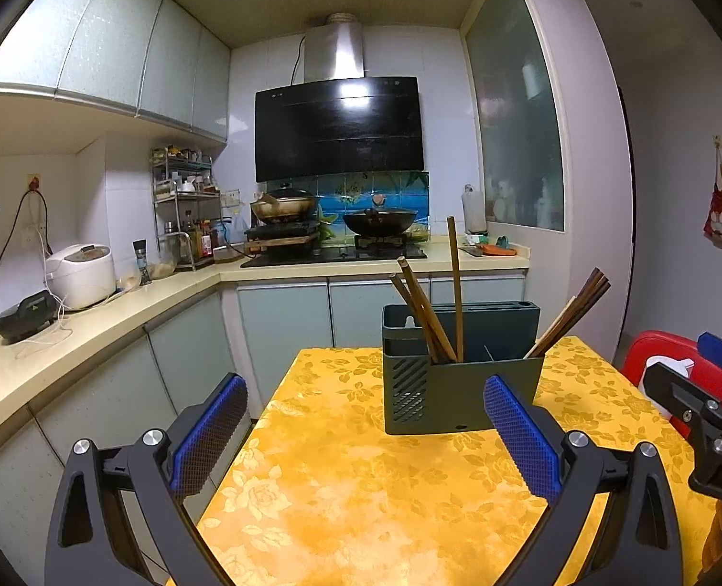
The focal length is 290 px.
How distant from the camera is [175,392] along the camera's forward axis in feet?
2.414

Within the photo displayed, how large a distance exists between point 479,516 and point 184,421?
297mm

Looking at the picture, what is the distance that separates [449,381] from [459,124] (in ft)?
4.963

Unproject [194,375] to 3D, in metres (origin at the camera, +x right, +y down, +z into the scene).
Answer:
(-0.563, 0.278, 0.852)

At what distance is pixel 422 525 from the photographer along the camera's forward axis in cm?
22.2

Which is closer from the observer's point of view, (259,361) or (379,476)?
(379,476)

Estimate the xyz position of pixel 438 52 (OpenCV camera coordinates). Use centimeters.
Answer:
(44.5, -138.7, 122.9)

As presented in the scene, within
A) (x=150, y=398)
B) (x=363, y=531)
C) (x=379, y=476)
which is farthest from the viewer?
(x=150, y=398)

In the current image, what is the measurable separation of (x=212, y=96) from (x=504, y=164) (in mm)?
1531

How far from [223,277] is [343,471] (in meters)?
0.942

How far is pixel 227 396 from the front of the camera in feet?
0.301

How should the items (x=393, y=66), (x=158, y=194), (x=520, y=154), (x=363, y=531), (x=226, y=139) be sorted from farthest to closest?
(x=226, y=139) → (x=393, y=66) → (x=158, y=194) → (x=520, y=154) → (x=363, y=531)

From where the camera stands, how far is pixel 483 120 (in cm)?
126.5

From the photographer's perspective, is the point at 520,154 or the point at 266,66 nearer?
the point at 520,154

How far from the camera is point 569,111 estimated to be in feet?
1.919

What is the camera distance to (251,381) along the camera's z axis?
118.6cm

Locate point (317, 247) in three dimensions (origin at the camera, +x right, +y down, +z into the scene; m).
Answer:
(-0.225, -0.234, 1.506)

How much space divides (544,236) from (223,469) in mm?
1480

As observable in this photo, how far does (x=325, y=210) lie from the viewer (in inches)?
59.86

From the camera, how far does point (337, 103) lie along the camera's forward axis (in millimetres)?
1237

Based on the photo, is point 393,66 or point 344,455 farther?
point 393,66

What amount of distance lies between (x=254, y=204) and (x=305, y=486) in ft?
3.847

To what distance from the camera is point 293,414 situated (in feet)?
1.374
